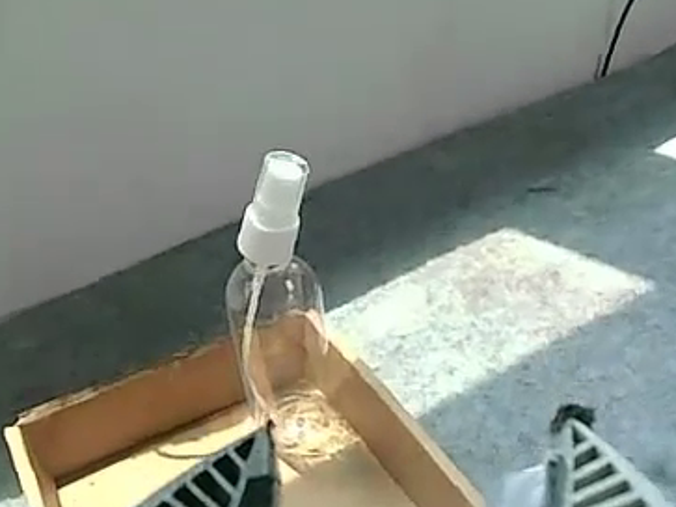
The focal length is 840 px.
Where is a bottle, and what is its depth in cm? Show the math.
Position in the image: (272, 293)
Edge pixels: (225, 305), (321, 294)
Apparent size = sqrt((321 - 225)**2 + (305 - 294)**2) = 97 px
Real size ~ 4.2 cm
Distance from the camera = focal length * real size / apparent size = 840 * 4.2 / 97 = 36.4 cm
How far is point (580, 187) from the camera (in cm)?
54.6
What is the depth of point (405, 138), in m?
0.593
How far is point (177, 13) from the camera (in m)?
0.454
